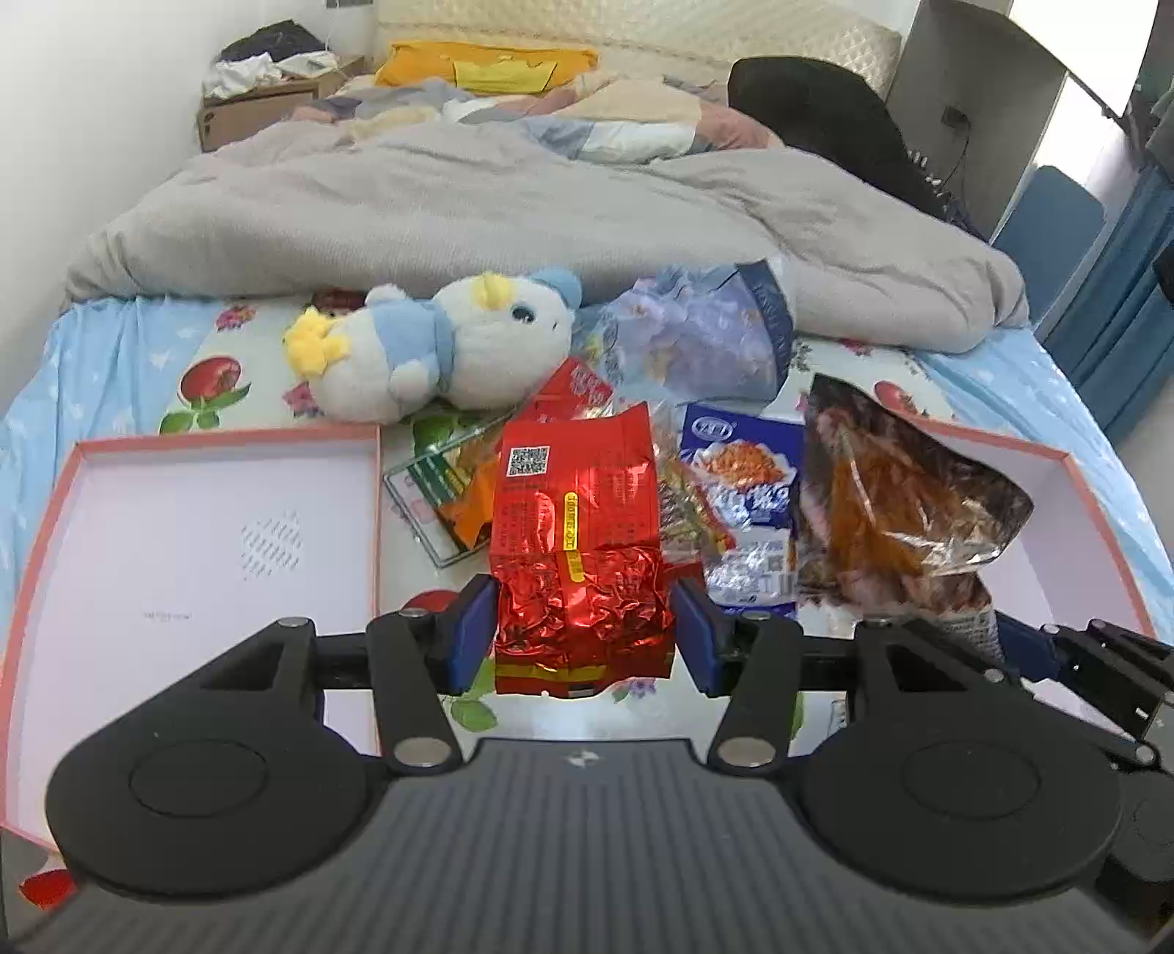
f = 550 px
Rotate this image 180 degrees: would the blue packet at <743, 459> then appear lower than the red packet at <585, 617>? Yes
If you scatter-plot the objects' pixel coordinates on matplotlib's default y-up axes without inverting them, which of the red packet at <585, 617> or the blue packet at <743, 459> is plotted lower? The blue packet
Moving at the same steady speed straight from the camera, which could the gripper reach last, the blue packet at <743, 459> or the red packet at <585, 617>? The blue packet
